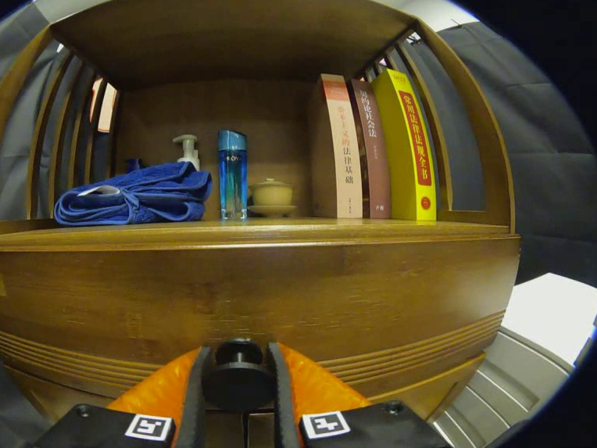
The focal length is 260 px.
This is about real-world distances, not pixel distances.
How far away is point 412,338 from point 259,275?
132 mm

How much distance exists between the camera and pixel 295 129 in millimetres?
523

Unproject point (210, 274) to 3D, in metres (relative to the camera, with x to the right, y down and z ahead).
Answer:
(-0.047, 0.031, 0.129)

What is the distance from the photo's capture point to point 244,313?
5.25 inches

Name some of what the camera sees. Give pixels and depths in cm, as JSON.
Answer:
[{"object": "white pump bottle", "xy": [187, 150], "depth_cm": 43.8}, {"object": "countertop", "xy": [393, 228], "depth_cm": 15.8}, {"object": "blue bottle", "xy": [231, 173], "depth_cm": 43.6}, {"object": "round dark knob", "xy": [237, 377], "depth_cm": 9.7}, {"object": "folded blue towel", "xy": [137, 195], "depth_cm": 21.6}, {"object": "saucer", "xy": [273, 210], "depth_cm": 42.9}]

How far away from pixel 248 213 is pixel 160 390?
399mm

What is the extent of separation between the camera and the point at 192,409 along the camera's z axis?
64mm

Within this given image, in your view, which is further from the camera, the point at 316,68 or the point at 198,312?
the point at 316,68

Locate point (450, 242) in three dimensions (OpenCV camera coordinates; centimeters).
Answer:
(11.7, 1.2, 16.8)

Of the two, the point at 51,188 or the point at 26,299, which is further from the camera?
the point at 51,188

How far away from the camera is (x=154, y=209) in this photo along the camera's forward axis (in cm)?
23.6

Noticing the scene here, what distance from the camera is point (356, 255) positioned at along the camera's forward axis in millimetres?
148

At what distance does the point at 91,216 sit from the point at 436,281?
33.7 cm

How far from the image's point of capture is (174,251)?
0.12 m

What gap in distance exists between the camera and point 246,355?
0.12 metres

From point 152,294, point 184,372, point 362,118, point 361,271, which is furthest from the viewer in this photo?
point 362,118

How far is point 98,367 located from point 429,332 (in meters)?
0.25

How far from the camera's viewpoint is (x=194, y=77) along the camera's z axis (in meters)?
0.46
